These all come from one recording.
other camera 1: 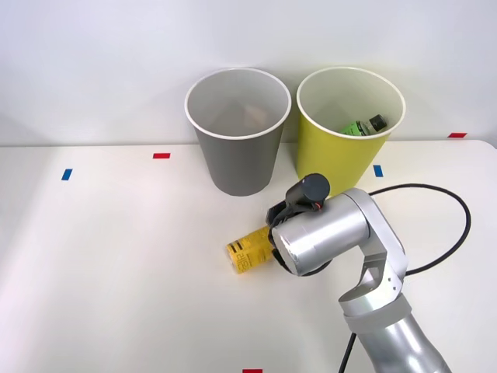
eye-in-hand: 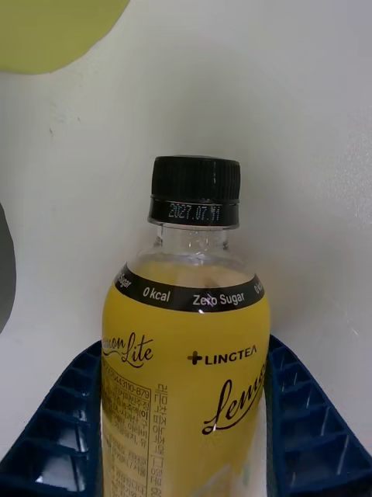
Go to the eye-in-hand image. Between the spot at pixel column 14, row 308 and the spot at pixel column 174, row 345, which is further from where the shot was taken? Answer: the spot at pixel column 14, row 308
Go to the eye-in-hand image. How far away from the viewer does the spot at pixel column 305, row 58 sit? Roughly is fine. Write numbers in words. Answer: four inches
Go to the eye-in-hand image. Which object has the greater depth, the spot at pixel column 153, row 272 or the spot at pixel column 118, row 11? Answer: the spot at pixel column 118, row 11
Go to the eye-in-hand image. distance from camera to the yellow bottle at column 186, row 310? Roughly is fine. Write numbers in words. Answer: four inches
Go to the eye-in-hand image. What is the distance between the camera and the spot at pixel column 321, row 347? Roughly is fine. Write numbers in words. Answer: five inches
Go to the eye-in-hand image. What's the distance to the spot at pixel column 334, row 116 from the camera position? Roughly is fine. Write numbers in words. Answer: four inches
